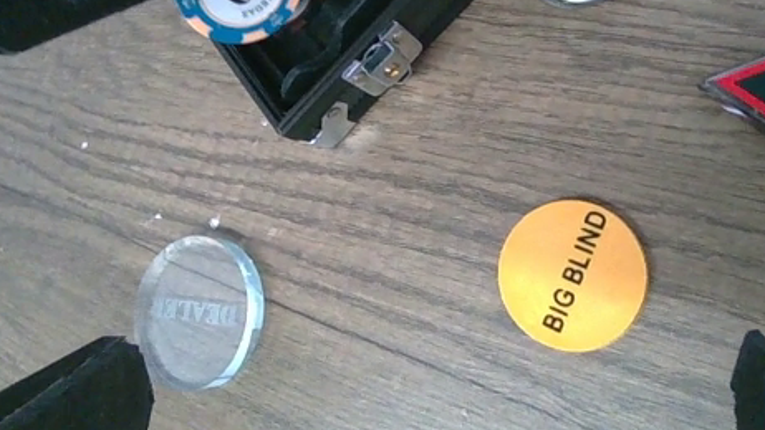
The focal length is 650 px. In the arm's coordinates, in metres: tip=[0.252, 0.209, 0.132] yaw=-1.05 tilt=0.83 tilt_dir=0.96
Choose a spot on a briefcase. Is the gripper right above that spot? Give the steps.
Briefcase: at (320, 73)
Where the gripper would land: (601, 357)
Gap right in the image ≈ -0.085 m
Gap up in the image ≈ 0.095 m
Image right, in the arm's axes = (cos(yaw), sin(yaw)) = (cos(-1.05), sin(-1.05)) = (0.498, -0.867)
Image up, in the arm's axes = (-sin(yaw), cos(yaw)) = (0.867, 0.498)
Move = gap right × image right + gap up × image up = -0.085 × (0.498, -0.867) + 0.095 × (0.867, 0.498) = (0.040, 0.121) m
New position = tip + move = (0.252, 0.209) + (0.040, 0.121) = (0.292, 0.330) m
Length of the move = √(0.040² + 0.121²) = 0.127 m
Lined up (within 0.02 m)? 0.127 ≥ 0.02, so no
